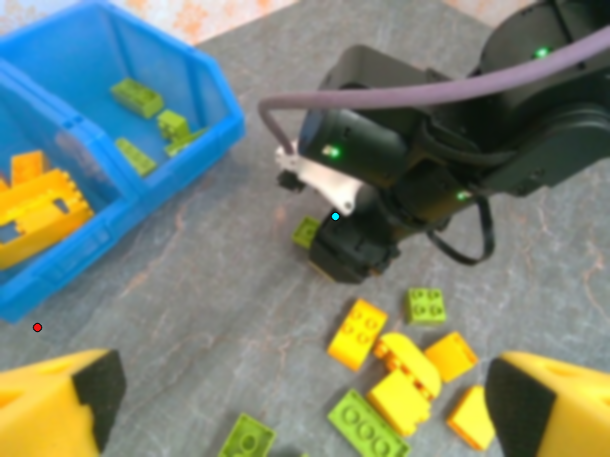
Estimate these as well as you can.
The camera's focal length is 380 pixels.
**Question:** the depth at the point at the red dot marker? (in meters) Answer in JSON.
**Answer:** {"result_m": 0.35}

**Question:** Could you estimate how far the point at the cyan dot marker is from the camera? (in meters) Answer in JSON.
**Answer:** {"result_m": 0.30}

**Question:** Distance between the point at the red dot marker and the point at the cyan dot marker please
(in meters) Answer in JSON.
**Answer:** {"result_m": 0.30}

